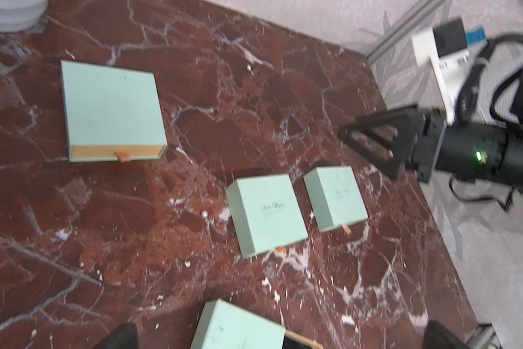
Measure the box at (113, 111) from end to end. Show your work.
Actual size ≈ 9.9 cm
Endpoints: (112, 68), (116, 159)
Size in pixels = sqrt((116 - 112)^2 + (159 - 68)^2) = 91 px
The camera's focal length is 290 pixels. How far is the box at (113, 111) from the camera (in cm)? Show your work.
Distance = focal length * actual size / size in pixels = 290 * 9.9 / 91 = 31.5 cm
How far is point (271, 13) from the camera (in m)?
0.626
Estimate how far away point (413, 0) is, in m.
0.737
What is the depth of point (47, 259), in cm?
26.0
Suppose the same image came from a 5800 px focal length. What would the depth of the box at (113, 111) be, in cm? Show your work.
Distance = focal length * actual size / size in pixels = 5800 * 9.9 / 91 = 631.0 cm
